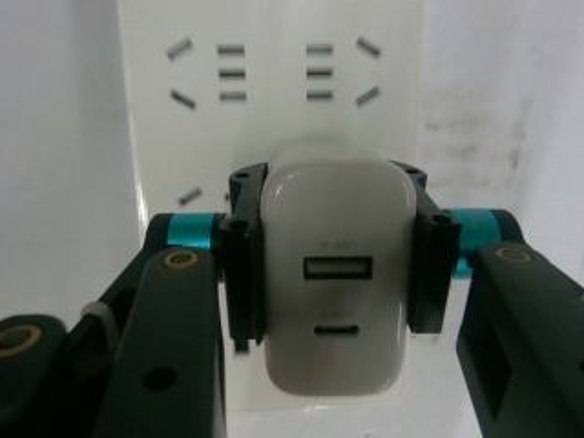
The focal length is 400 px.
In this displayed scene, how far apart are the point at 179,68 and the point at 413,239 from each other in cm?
7.9

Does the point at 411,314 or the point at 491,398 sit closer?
the point at 491,398

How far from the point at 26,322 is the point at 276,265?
4.8 cm

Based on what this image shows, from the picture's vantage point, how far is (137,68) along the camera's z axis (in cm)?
11.1

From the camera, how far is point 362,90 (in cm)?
11.6

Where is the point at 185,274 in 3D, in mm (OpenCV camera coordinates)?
(-19, 10, 72)

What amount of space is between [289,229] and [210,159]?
0.141 feet

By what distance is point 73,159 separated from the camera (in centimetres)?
14.4

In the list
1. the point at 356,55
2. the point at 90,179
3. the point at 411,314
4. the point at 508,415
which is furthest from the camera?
the point at 90,179

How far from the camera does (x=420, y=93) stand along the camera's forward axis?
0.479ft

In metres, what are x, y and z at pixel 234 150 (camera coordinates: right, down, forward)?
(-0.017, -0.020, 0.118)

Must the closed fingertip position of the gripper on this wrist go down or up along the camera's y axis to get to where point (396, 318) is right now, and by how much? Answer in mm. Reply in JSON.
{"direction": "down", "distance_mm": 17}

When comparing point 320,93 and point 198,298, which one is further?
point 320,93

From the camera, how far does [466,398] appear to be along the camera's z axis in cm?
17.5

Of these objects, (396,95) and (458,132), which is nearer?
(396,95)

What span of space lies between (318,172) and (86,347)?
0.178 feet

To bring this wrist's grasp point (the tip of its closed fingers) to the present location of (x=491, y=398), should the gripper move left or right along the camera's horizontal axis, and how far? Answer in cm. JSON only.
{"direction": "right", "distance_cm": 2.7}

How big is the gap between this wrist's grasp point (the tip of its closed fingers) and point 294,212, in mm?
28

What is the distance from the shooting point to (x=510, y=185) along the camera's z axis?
0.511 feet

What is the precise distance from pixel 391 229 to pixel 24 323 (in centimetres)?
7.0

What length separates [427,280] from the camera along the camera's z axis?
0.286 feet

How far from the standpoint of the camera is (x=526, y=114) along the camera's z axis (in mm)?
150

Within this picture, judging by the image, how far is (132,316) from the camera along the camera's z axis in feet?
0.202

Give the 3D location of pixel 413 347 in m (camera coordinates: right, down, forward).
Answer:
(0.052, 0.055, 0.169)

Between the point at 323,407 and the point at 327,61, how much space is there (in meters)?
0.138

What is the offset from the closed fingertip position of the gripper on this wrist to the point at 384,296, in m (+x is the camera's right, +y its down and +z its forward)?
(0.013, 0.012, -0.020)

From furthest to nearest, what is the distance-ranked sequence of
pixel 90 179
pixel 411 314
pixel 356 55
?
pixel 90 179, pixel 356 55, pixel 411 314
